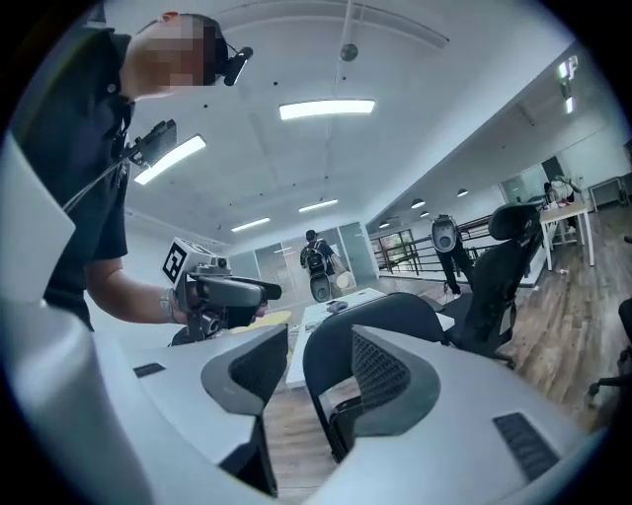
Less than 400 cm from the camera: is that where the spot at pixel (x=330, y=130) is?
yes
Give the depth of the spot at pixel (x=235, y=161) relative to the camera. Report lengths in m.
2.61 m
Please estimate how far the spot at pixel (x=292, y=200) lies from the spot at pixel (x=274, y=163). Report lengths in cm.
197 cm
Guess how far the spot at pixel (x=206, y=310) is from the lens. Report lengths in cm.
22 cm
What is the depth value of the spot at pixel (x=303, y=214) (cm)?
511 cm
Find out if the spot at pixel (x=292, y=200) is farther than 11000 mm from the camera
no
